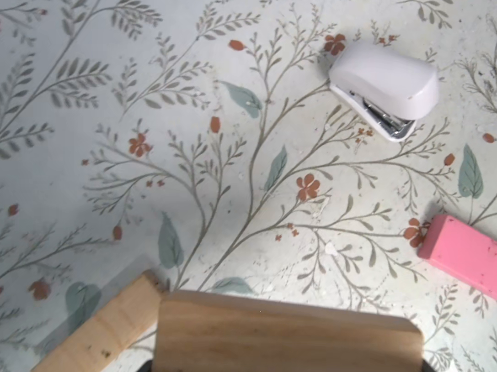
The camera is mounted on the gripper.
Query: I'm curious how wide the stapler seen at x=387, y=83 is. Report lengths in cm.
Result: The stapler seen at x=387, y=83: about 5.6 centimetres.
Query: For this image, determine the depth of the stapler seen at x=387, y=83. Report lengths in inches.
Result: About 6.3 inches.
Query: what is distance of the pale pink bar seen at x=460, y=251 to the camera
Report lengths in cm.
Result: 18.2 centimetres from the camera.
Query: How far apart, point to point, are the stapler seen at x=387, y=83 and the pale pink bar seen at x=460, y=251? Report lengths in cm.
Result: 10.1 centimetres or so.
